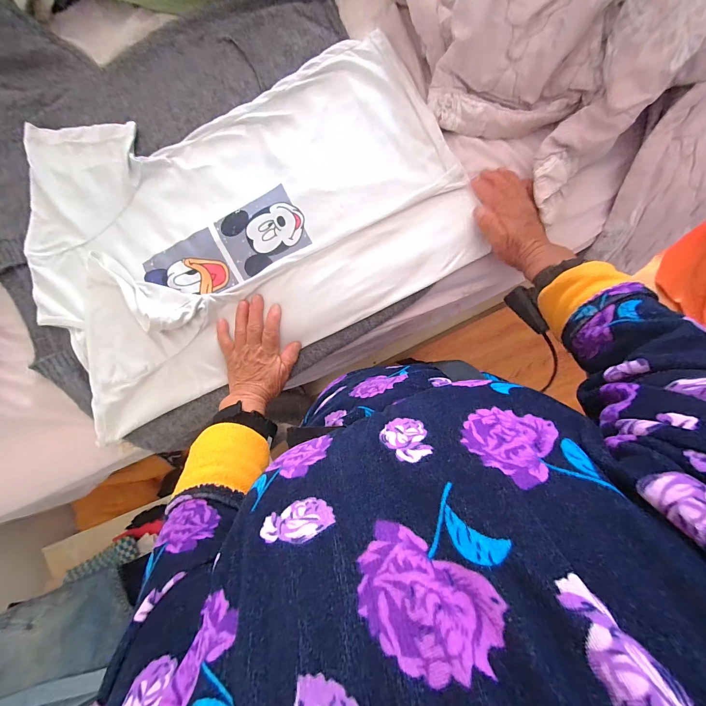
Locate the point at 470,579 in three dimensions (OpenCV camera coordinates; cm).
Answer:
(4.8, 9.3, 12.7)

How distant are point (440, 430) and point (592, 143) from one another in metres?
0.428

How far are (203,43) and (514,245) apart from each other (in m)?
0.525

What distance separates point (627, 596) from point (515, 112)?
51.9 centimetres

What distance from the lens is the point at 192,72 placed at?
44.9 centimetres

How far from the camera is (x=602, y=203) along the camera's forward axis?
17.70 inches

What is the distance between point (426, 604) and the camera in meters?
0.122

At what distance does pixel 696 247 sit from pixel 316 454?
59.36 inches

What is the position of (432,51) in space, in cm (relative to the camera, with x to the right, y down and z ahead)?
(10.7, -40.5, 41.6)

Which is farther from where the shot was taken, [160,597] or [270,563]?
[160,597]

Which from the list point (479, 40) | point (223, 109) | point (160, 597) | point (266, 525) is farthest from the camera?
point (223, 109)

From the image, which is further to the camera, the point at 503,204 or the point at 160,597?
the point at 503,204

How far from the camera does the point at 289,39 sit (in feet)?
1.465

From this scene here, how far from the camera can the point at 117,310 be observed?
1.396 ft

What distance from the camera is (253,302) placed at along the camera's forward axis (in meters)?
0.449

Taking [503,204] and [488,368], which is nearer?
[503,204]

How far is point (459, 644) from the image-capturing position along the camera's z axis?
10.9cm

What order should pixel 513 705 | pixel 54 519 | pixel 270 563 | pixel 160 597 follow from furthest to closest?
pixel 54 519 > pixel 160 597 > pixel 270 563 > pixel 513 705

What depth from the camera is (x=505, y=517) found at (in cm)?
14.1

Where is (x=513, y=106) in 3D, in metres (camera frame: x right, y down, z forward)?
(0.218, -0.334, 0.421)

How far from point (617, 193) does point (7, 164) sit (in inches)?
34.77

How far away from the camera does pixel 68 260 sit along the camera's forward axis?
0.445 metres

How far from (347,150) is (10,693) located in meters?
1.019
